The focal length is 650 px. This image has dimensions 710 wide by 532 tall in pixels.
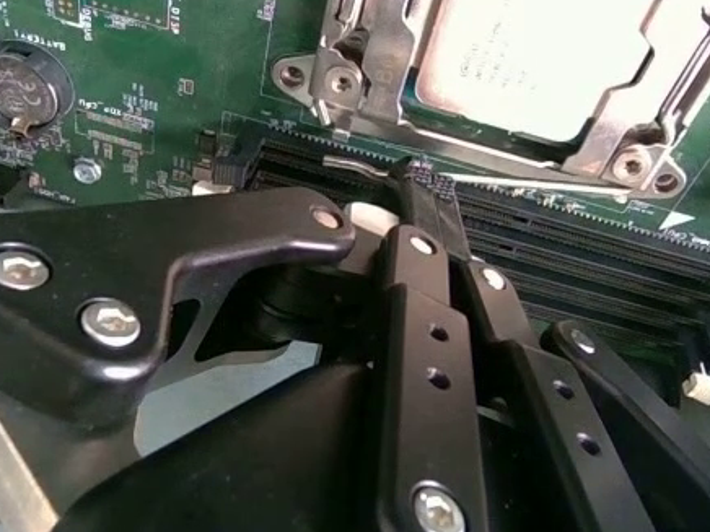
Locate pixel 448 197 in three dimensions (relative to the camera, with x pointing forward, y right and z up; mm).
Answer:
(151, 22, 16)

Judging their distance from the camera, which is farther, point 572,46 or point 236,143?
point 236,143

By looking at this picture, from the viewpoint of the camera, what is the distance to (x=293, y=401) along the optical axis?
0.266 ft

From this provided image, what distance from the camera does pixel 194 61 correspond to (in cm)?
15.2

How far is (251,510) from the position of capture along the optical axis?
2.56 inches

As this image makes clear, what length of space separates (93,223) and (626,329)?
0.157 metres

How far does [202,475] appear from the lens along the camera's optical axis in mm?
66

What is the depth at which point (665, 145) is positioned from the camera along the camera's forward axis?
14.2cm

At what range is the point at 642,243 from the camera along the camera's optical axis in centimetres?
16.6

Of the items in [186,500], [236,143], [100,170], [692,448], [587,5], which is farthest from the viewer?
[100,170]

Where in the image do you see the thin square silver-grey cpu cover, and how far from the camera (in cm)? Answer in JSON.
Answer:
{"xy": [376, 4], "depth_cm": 13.0}

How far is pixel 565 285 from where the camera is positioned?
0.181 m

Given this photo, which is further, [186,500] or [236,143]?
[236,143]

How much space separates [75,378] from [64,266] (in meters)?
0.016

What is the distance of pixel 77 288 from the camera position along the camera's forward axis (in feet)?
0.244

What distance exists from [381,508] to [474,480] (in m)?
0.012

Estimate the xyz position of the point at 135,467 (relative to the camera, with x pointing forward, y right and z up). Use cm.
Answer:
(6.6, -2.2, -2.0)

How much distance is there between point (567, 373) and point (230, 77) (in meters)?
0.103
